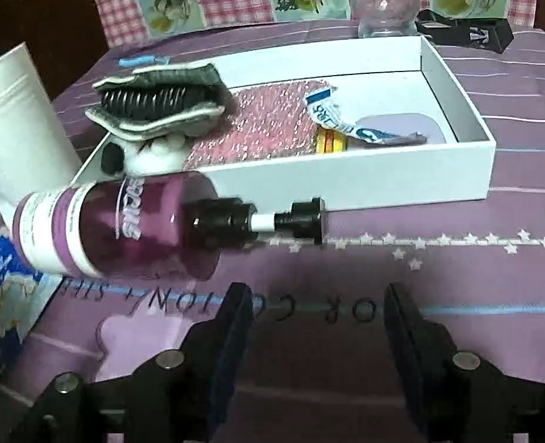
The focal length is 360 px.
lens-to-spot at [511, 176] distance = 192 mm
measured distance the spot at [329, 387] to the spot at [511, 176] = 171 mm
direct distance the spot at [90, 258]–the spot at [27, 176] = 114 mm
estimated 3D distance, the spot at [185, 68] to the spot at [333, 279] = 142 mm
